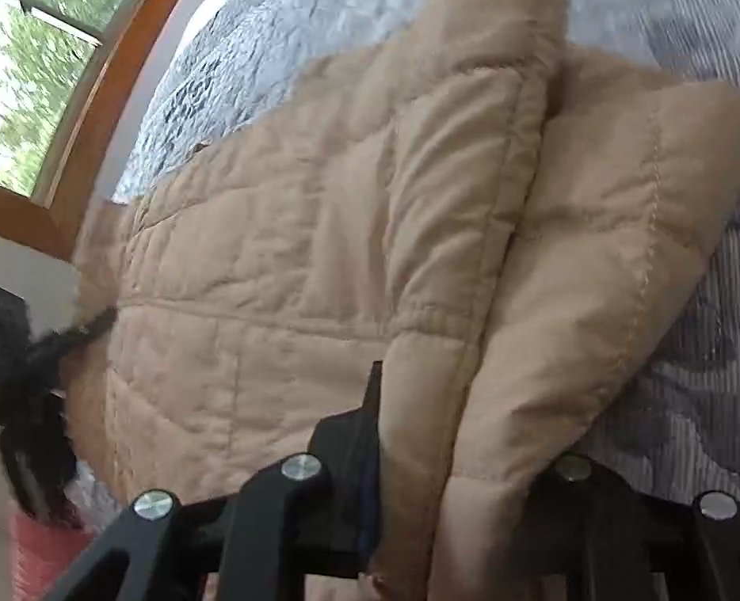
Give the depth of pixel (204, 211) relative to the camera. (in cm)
The camera is 27.6cm from pixel (204, 211).
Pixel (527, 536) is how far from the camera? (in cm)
Close to 7.4cm.
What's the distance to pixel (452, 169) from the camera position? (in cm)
10.7cm, roughly.
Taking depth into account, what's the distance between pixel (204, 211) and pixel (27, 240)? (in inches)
Best guess: 56.5in.
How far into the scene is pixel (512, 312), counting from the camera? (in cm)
Roughly 9.5cm.
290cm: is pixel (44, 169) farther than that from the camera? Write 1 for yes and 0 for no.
0
